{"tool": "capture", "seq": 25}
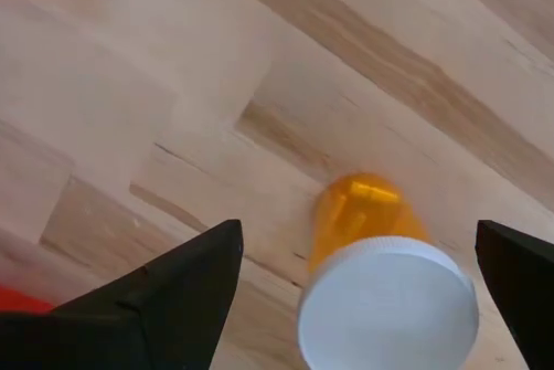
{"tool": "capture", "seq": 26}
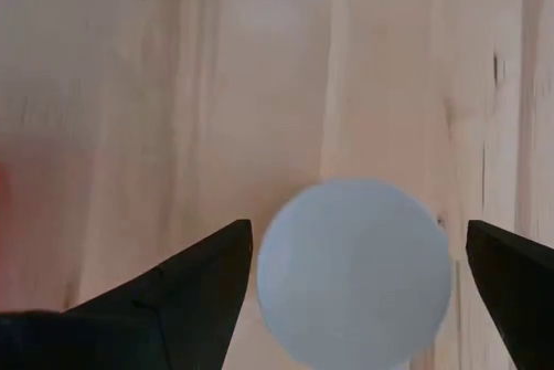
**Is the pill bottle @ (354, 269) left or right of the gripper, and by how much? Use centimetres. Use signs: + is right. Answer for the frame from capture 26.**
-0.5

